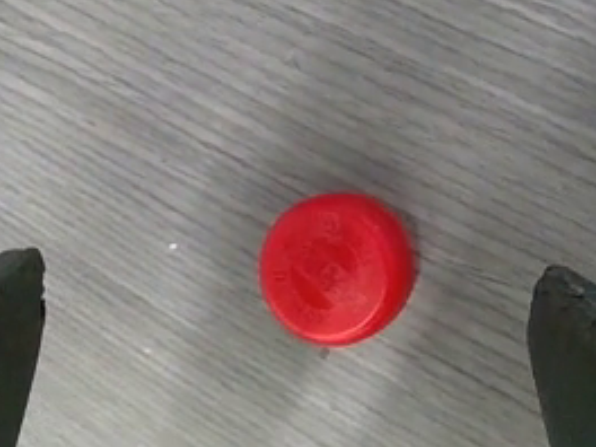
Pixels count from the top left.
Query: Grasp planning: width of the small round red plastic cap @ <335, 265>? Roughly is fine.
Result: Looks like 3 cm.
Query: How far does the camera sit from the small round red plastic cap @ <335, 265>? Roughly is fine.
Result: 18 cm from the camera.
